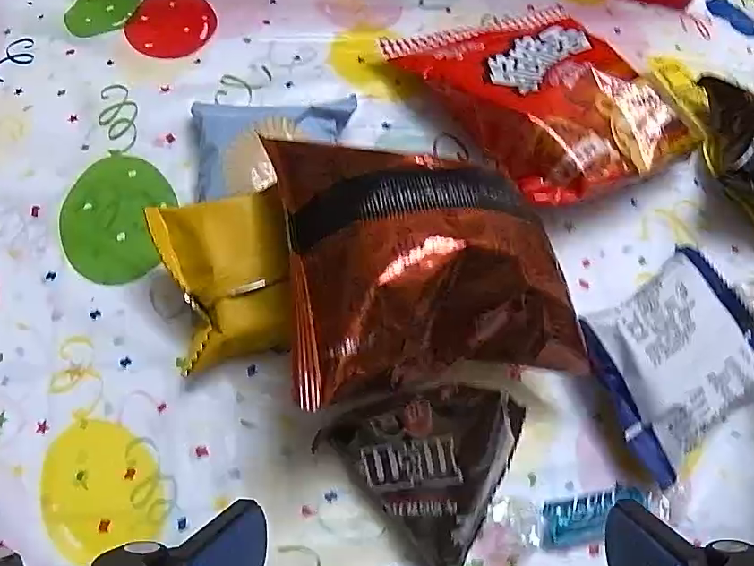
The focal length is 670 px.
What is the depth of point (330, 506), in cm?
19.2
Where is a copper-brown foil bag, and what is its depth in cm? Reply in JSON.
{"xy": [422, 265], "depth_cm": 16.2}
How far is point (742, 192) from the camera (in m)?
0.27
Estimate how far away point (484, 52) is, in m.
0.25
